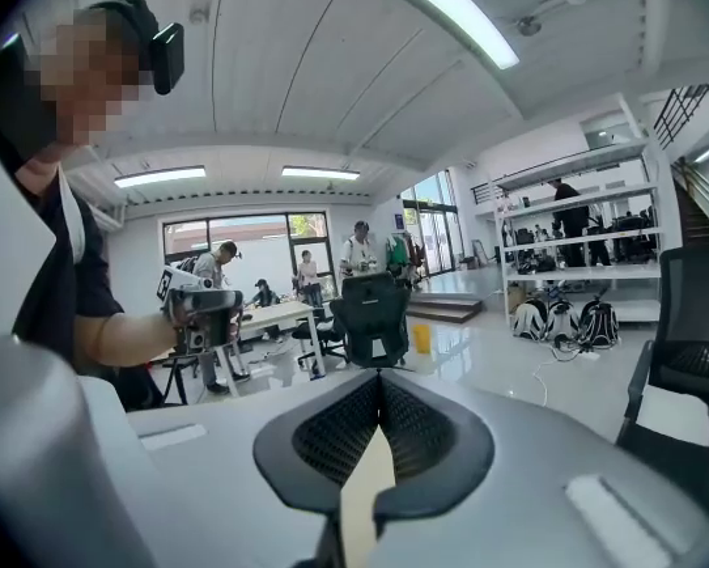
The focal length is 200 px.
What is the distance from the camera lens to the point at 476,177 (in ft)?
19.833

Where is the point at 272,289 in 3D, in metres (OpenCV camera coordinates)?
(-1.740, 0.134, 4.119)

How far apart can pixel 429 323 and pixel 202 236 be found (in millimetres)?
4491

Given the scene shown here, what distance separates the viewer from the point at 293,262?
4.326m

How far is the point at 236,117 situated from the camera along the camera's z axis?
5.105 feet

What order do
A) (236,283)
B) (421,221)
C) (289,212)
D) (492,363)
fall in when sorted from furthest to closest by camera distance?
(421,221) → (289,212) → (236,283) → (492,363)

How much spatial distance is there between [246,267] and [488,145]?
4.837 metres

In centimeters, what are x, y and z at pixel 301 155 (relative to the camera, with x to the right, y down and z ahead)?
(-83.7, -191.0, 261.5)

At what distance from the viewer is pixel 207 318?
0.290m

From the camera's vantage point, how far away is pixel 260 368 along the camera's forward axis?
2476 millimetres

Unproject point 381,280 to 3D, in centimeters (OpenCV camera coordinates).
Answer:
(15.7, -1.9, 115.2)

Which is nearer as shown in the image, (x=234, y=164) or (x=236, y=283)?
(x=234, y=164)

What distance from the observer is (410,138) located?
2.380m

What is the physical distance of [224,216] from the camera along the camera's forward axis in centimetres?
356.1

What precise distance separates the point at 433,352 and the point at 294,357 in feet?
6.069

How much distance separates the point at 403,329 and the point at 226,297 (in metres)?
1.381

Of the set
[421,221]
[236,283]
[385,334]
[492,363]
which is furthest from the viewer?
[421,221]

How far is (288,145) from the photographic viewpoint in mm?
2099

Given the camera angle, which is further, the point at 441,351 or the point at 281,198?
the point at 281,198

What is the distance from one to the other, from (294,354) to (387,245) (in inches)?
135.95

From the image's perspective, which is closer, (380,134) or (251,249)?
(380,134)

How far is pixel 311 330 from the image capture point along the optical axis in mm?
1998

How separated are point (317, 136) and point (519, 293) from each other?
10.517ft
